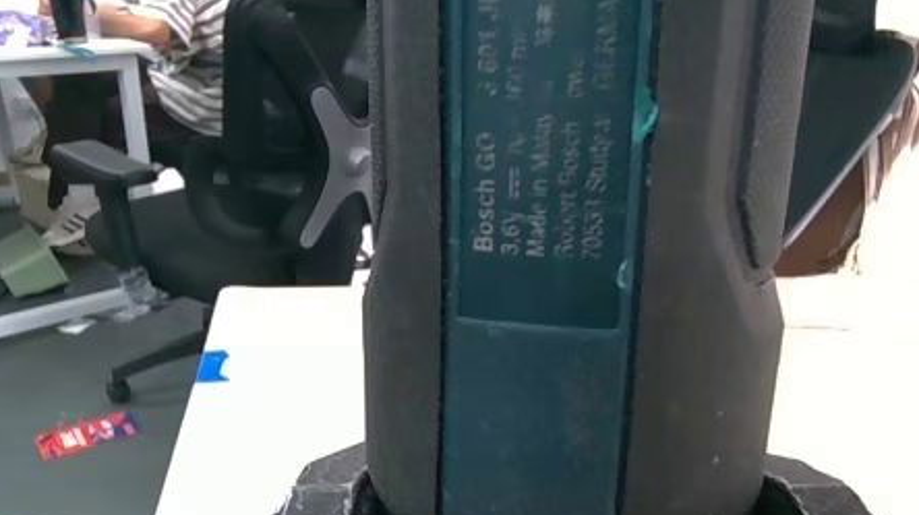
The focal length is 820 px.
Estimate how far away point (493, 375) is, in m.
0.064
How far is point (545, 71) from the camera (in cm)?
5.8
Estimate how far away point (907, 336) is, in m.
0.630
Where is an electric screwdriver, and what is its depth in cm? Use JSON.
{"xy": [593, 42], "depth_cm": 5.7}
